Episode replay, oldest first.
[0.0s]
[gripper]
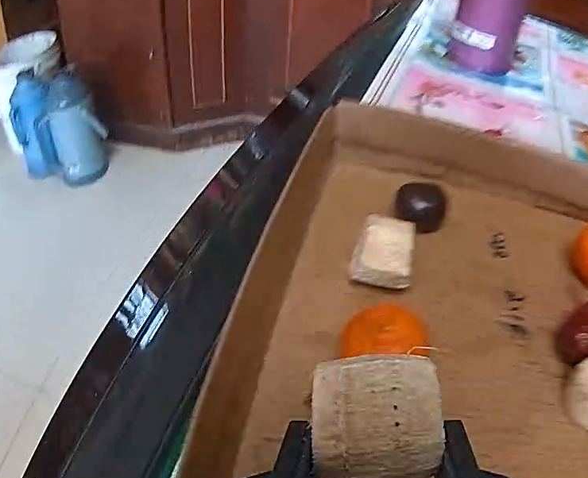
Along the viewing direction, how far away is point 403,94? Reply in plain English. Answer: From the lens, point 403,94 is about 36.0 centimeters away.
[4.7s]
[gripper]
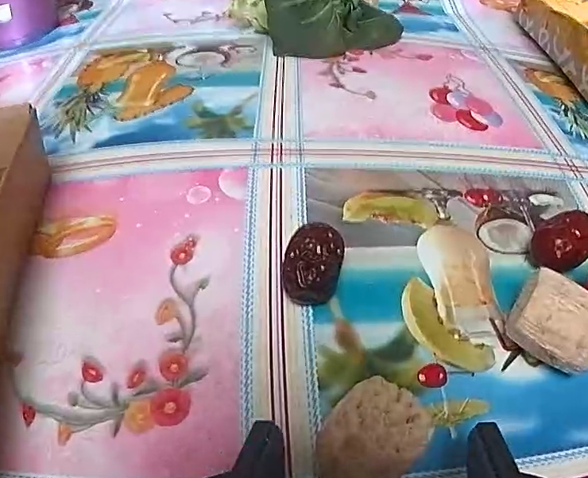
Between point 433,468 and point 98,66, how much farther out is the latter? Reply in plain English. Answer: From the viewpoint, point 98,66 is farther than point 433,468 by approximately 16.7 centimeters.
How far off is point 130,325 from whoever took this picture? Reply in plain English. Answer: Looking through the camera, point 130,325 is about 15.1 centimeters away.
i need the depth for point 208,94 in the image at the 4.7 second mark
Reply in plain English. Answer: Point 208,94 in the image at the 4.7 second mark sits 25.1 centimeters from the camera.
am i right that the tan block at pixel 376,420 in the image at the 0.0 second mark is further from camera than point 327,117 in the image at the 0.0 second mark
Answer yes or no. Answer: no
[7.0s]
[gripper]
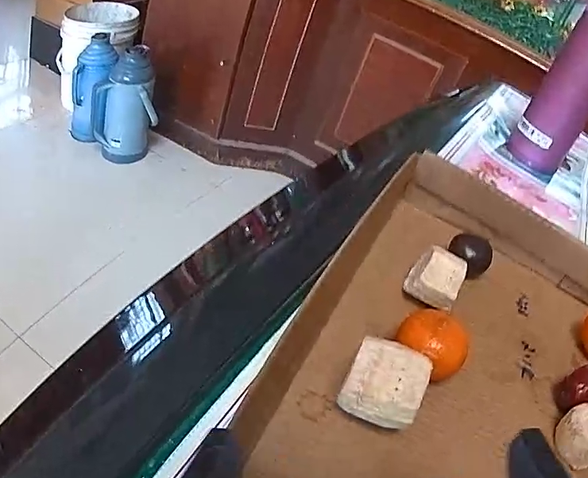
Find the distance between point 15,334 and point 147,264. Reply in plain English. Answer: The distance of point 15,334 from point 147,264 is about 40.0 centimeters.
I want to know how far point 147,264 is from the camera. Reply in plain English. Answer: In this image, the depth of point 147,264 is roughly 125.3 centimeters.
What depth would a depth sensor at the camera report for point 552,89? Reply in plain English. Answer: In this image, the depth of point 552,89 is roughly 41.8 centimeters.
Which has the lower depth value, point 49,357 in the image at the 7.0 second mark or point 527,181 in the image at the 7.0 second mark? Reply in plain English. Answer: Of point 49,357 in the image at the 7.0 second mark and point 527,181 in the image at the 7.0 second mark, nearest the camera position is point 527,181 in the image at the 7.0 second mark.
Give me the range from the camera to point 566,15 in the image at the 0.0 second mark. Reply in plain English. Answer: In camera coordinates, point 566,15 in the image at the 0.0 second mark has a depth of 101.9 centimeters.
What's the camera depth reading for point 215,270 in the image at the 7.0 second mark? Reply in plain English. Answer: The estimated depth of point 215,270 in the image at the 7.0 second mark from the camera is 24.2 centimeters.
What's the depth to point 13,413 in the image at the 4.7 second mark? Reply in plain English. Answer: Measured from the camera, point 13,413 in the image at the 4.7 second mark is 12.7 centimeters away.
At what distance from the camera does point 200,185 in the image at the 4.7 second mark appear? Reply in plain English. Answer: The distance between the lens and point 200,185 in the image at the 4.7 second mark is 19.7 centimeters.
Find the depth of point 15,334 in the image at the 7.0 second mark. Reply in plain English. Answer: Seen from the camera, point 15,334 in the image at the 7.0 second mark lies at a depth of 99.3 centimeters.
